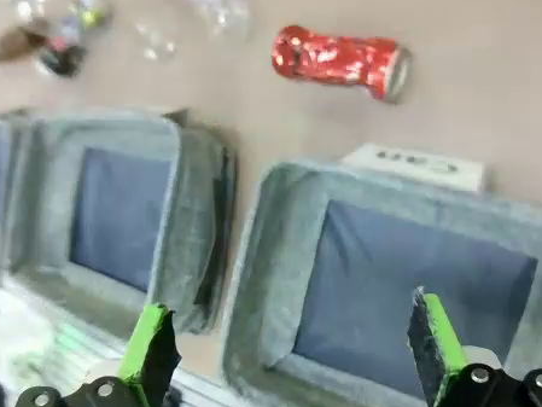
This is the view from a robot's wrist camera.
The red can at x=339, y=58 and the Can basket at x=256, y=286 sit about 22.3 centimeters from each other.
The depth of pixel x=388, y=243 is 38.6 centimeters.
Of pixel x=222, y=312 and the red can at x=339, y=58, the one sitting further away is pixel x=222, y=312.
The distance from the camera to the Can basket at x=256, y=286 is 41.1 centimeters.
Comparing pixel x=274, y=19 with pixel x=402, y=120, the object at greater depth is pixel x=274, y=19.
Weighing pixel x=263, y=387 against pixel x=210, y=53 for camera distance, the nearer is pixel x=263, y=387.
